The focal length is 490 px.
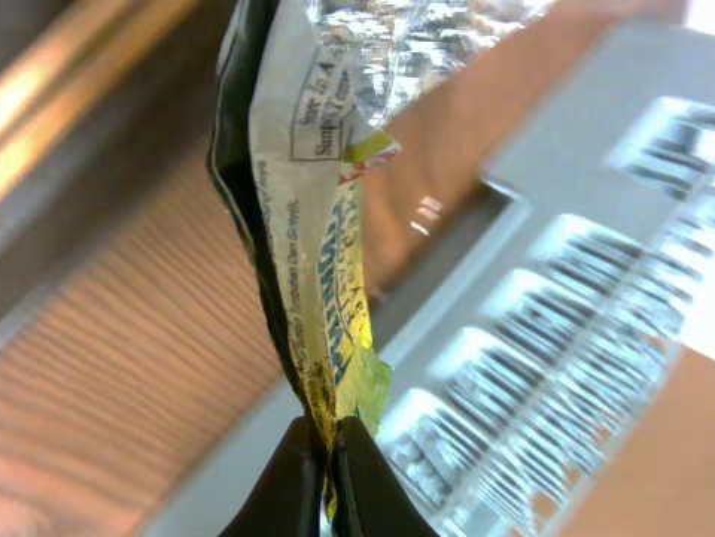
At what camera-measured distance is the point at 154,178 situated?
0.150m

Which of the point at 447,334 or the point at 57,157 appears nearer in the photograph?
the point at 57,157

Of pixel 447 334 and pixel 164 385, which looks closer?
pixel 164 385

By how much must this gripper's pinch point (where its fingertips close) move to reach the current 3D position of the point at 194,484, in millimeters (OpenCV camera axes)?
(-73, 71, 135)

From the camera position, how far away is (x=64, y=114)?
0.404 feet

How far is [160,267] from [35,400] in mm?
61

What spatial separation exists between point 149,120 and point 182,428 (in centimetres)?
13.9

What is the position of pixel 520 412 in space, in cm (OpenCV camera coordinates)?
(7.0, 6.3, 21.4)

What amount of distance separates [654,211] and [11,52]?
10.31 inches

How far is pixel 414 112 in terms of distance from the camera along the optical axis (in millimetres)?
222

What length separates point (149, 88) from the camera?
13.6 centimetres

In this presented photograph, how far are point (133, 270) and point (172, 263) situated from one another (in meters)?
0.014

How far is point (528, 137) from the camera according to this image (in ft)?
0.929

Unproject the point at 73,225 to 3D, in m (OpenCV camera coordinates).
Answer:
(-0.085, -0.013, 0.139)

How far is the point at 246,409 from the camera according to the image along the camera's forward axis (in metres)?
0.239

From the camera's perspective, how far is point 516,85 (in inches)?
10.59

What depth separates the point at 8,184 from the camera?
0.121m

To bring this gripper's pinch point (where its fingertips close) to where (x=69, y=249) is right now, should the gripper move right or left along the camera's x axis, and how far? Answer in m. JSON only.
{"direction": "left", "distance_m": 0.081}

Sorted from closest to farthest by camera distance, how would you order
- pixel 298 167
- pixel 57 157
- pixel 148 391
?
pixel 298 167, pixel 57 157, pixel 148 391

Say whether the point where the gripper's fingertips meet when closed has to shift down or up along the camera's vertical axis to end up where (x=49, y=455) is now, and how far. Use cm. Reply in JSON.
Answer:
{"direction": "down", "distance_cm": 3.5}

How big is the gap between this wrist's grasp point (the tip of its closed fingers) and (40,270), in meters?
0.103

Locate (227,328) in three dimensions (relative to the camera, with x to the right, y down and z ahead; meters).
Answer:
(-0.056, 0.026, 0.203)

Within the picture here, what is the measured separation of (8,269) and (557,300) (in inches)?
8.70

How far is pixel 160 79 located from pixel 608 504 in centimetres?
72.4

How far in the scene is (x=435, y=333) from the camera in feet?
0.777

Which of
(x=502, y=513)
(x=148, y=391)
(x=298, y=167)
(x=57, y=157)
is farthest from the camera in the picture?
(x=502, y=513)

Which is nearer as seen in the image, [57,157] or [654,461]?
[57,157]
